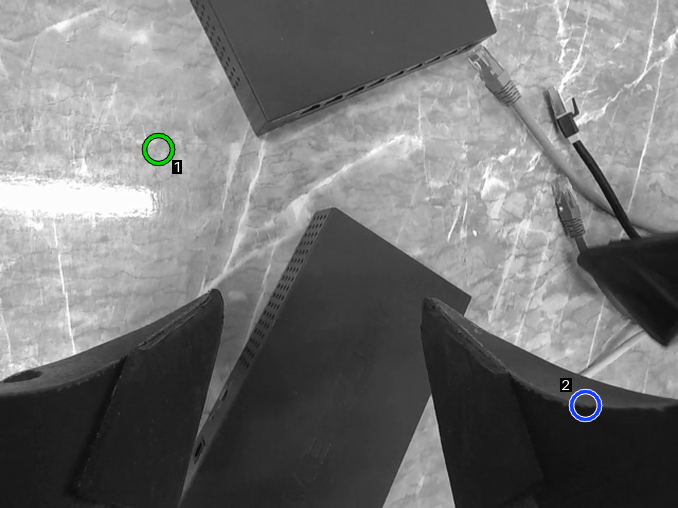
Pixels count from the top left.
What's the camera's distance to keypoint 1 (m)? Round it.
0.19

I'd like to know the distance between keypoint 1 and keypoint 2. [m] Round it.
0.20

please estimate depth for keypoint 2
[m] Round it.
0.06

